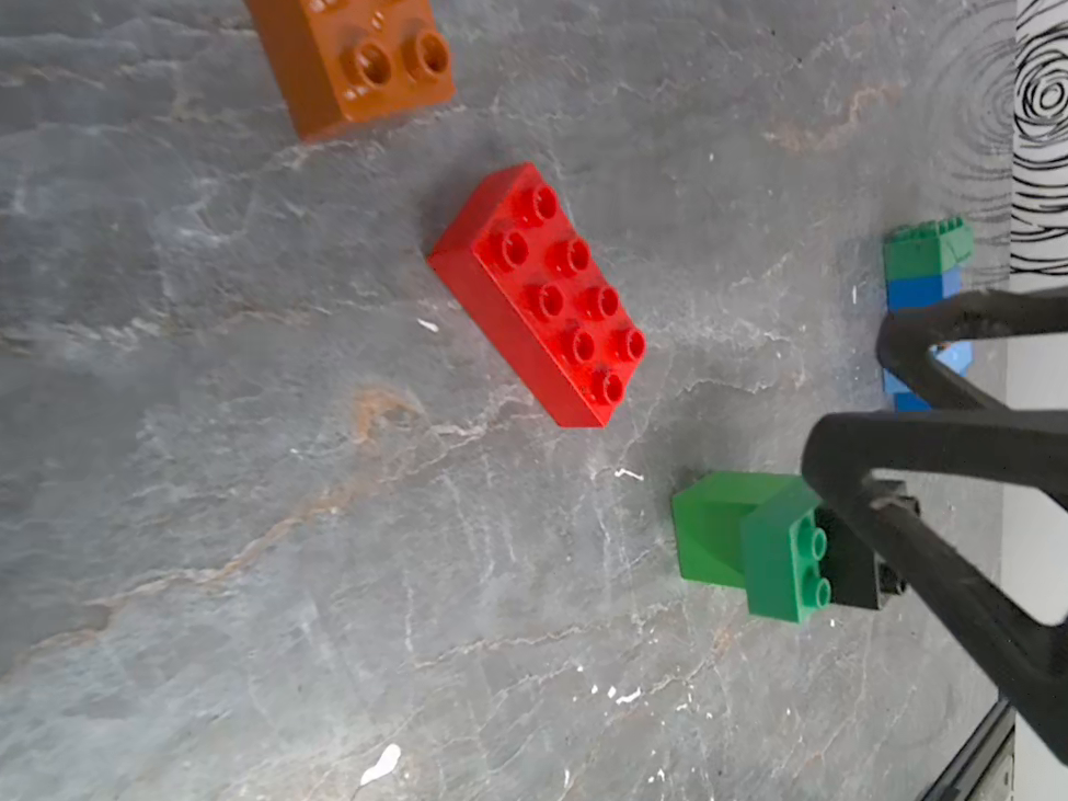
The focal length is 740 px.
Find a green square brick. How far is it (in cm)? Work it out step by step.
Location: (783, 539)
Endpoints: (743, 554), (825, 549)
Span in pixels = √((825 - 743)² + (554 - 549)²) = 82 px
Actual span ≈ 2.6 cm
Distance from the camera = focal length · actual span / span in pixels = 740 · 2.6 / 82 = 23.5 cm
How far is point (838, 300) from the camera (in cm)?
38.2
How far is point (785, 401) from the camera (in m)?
0.34
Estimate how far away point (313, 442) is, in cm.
16.8
